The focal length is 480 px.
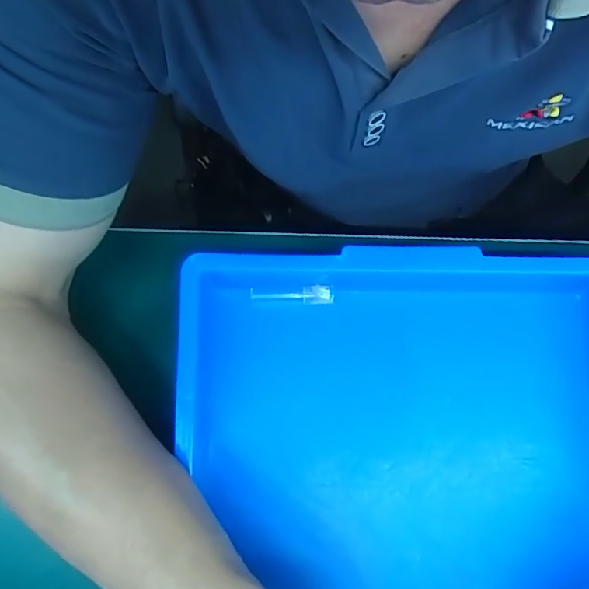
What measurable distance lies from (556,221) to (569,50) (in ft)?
1.141

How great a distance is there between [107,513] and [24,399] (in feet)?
0.236

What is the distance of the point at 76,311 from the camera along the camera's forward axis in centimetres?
32.2

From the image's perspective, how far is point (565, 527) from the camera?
0.316 metres

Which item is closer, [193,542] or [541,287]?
[193,542]

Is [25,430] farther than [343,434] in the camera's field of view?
No

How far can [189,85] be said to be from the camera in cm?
25.6

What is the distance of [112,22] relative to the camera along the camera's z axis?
0.210 meters

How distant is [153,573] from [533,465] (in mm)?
246

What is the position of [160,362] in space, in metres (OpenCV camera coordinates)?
(-0.099, 0.050, 0.354)

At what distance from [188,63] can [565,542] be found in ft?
1.208

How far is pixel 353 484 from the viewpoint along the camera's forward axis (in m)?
0.317

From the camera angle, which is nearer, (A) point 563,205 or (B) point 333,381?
(B) point 333,381

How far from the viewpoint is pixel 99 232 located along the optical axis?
29.1 cm

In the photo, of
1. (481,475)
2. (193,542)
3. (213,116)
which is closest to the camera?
(193,542)

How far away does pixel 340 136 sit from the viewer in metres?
0.307

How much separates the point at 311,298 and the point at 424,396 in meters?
0.103

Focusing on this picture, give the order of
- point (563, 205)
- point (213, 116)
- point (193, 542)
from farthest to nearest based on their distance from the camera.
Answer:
point (563, 205) > point (213, 116) > point (193, 542)

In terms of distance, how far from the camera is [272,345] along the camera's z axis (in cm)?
32.4

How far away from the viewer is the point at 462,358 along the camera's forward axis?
0.334 m

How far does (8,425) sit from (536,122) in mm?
344

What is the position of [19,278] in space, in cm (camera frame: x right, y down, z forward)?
(-15.1, -0.9, 26.3)

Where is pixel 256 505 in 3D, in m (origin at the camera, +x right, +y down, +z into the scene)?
(-0.025, 0.135, 0.306)
